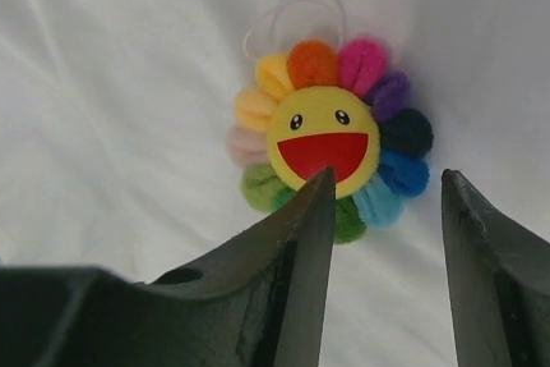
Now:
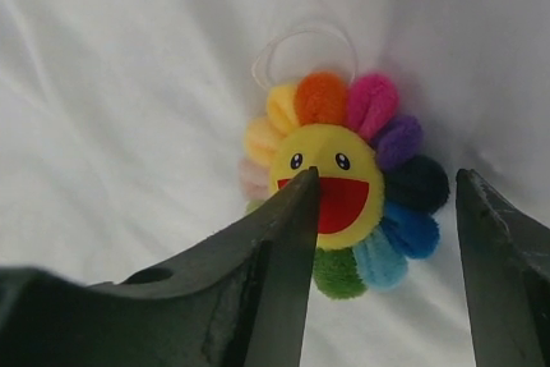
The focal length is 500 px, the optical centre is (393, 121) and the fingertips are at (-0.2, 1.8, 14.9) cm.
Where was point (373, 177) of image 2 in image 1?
[371, 129]
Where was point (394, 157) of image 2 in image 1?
[388, 110]
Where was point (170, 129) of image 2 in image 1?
[173, 99]
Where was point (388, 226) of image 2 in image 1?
[385, 171]
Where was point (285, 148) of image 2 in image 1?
[282, 112]
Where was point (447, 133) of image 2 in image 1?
[431, 86]
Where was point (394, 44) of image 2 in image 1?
[383, 11]
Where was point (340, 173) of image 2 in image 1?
[340, 128]
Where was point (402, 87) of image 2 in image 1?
[391, 48]
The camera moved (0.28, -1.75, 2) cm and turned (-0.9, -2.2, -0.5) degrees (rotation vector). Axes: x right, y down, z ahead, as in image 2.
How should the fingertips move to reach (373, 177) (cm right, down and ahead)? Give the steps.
Same point in image 1: (371, 129)
Lens distortion: small
With the camera's turn undone = (371, 129) rotated by (0.9, 2.2, 0.5) degrees = (390, 121)
Shift in y = 121 - 177 = -56 px
Pixels from centre = 121 - 121 = 0 px
Depth = (focal length · move down - pixels from centre · move ahead) / shift = (500 · (-1.75) - 0 · 2) / (-56) = (-875 - 0) / (-56) = -875 / (-56) = 15.6 cm
Right of the camera = (x - centre x) · depth / focal length = (373 - 393) · 15.6 / 500 = -0.6 cm
Down from the camera = (y - centre y) · depth / focal length = (177 - 121) · 15.6 / 500 = 1.7 cm
Offset = (right, down, depth) - fingertips = (-0.6, 1.7, 15.6) - (-0.2, 1.8, 14.9) = (-0.4, -0.1, 0.7) cm
Would closing now pinch that exact spot? yes
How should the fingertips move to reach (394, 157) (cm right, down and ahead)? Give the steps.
Same point in image 1: (388, 110)
Lens distortion: small
With the camera's turn undone = (388, 110) rotated by (0.9, 2.2, 0.5) degrees = (407, 102)
Shift in y = 102 - 157 = -55 px
Pixels from centre = 102 - 121 = -19 px
Depth = (focal length · move down - pixels from centre · move ahead) / shift = (500 · (-1.75) - (-19) · 2) / (-55) = (-875 - (-38)) / (-55) = -837 / (-55) = 15.2 cm
Right of the camera = (x - centre x) · depth / focal length = (394 - 393) · 15.2 / 500 = 0.0 cm
Down from the camera = (y - centre y) · depth / focal length = (157 - 121) · 15.2 / 500 = 1.1 cm
Offset = (right, down, depth) - fingertips = (0.0, 1.1, 15.2) - (-0.2, 1.8, 14.9) = (0.2, -0.7, 0.3) cm
Would closing now pinch that exact spot? maybe
